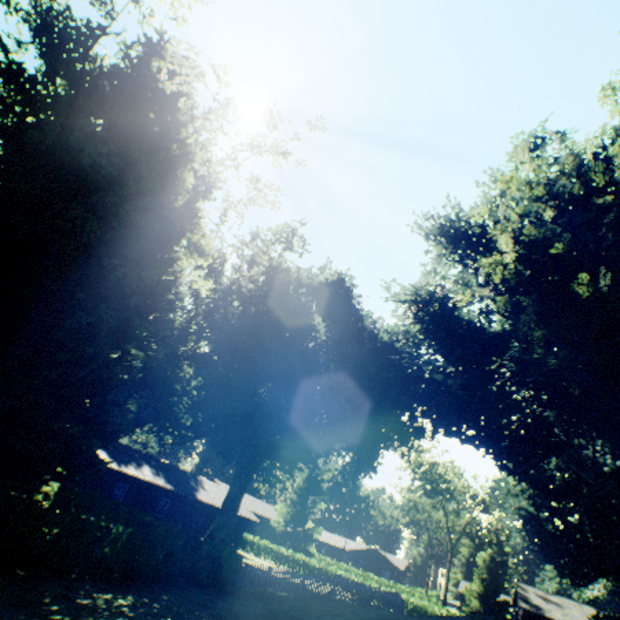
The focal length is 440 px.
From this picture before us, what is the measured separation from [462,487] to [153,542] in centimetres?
4993

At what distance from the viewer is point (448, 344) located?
30802 millimetres

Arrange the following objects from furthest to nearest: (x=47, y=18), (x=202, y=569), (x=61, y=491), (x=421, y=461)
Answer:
(x=421, y=461) → (x=61, y=491) → (x=202, y=569) → (x=47, y=18)

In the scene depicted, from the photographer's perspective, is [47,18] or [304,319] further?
[304,319]

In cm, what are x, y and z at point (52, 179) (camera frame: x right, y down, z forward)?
(-939, -466, 1658)

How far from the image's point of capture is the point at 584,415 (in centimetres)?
2312

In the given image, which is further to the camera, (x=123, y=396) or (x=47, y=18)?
(x=123, y=396)

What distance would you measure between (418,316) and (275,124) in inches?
825

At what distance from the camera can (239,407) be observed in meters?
36.4

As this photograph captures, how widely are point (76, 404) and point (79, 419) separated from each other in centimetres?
184

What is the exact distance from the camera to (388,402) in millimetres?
35246

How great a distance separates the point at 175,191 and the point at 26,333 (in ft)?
24.5

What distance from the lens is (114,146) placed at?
13.8 meters

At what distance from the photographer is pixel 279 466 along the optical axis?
44546mm

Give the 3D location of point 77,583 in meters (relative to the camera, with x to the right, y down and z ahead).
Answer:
(-7.40, 8.76, 13.32)

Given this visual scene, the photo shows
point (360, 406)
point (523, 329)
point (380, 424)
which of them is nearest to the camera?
point (523, 329)

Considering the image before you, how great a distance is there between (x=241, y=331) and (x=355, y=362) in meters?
9.82

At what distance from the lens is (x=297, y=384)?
121 feet

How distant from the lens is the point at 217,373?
124ft

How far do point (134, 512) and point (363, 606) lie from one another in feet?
47.5

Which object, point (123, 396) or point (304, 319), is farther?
point (123, 396)

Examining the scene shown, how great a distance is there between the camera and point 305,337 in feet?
119

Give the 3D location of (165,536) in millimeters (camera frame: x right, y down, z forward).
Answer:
(-6003, 9493, 17541)
